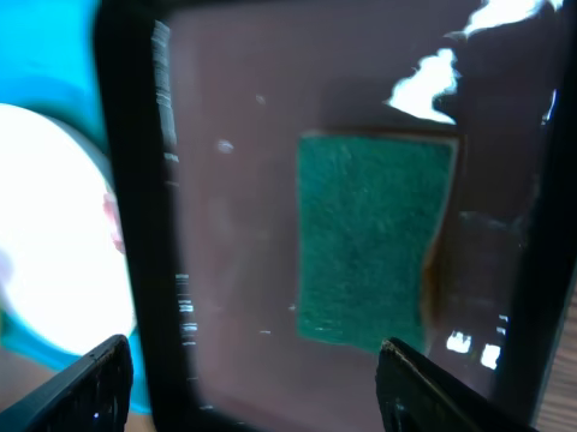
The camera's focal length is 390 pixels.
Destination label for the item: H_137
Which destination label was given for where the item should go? The item should go to H_137.
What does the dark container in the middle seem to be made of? Shiny plastic
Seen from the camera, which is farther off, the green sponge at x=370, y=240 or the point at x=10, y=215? point at x=10, y=215
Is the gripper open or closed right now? Open
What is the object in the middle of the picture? It looks like a sponge with a green scouring side facing up.
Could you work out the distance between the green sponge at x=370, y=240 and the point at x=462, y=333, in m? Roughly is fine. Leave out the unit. 0.07
